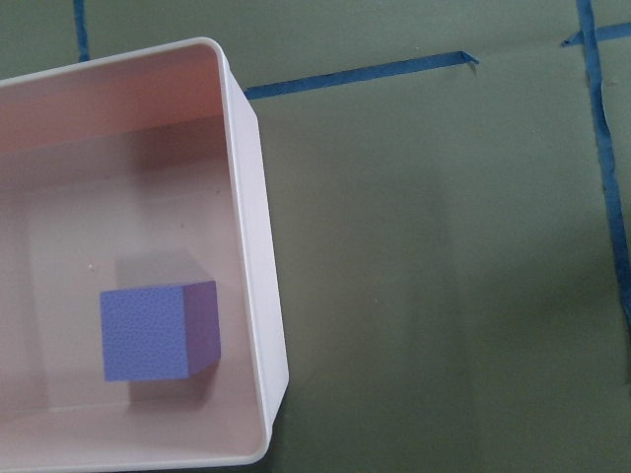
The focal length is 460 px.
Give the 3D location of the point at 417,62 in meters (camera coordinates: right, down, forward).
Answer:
(0.077, -0.132, 0.348)

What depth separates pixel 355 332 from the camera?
0.347m

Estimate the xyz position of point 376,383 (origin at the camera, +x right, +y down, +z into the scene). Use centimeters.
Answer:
(4.5, 11.2, 34.4)

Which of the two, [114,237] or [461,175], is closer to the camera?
[461,175]

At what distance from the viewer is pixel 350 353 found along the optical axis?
1.139ft

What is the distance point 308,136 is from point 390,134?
0.064 m

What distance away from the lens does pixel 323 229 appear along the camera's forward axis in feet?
1.159

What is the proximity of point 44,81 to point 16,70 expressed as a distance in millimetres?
158

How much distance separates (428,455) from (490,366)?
3.18 inches

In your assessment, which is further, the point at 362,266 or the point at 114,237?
the point at 114,237

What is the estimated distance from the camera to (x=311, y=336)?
0.352 m

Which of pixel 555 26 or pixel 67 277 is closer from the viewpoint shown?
pixel 555 26

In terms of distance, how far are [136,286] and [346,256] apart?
172 mm

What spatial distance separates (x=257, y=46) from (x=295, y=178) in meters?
0.112

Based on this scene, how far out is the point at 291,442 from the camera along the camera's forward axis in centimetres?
35.0

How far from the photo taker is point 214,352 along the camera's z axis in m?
0.343

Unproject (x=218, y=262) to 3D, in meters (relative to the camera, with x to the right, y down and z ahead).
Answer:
(-0.078, 0.022, 0.361)

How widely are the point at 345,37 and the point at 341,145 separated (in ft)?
0.278

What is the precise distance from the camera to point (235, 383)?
35.6 centimetres

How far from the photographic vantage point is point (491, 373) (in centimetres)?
33.2

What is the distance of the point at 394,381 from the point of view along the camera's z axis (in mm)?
342
